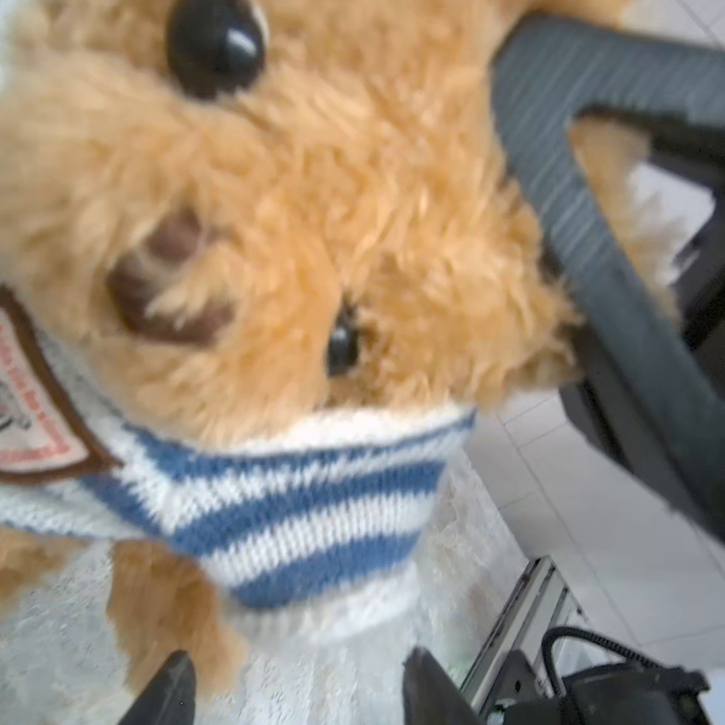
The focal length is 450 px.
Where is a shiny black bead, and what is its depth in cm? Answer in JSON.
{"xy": [214, 30], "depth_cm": 5.9}
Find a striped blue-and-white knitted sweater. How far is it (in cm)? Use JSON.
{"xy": [299, 515], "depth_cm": 8.5}
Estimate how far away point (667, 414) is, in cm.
7.4
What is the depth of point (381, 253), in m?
0.070
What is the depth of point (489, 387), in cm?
8.2
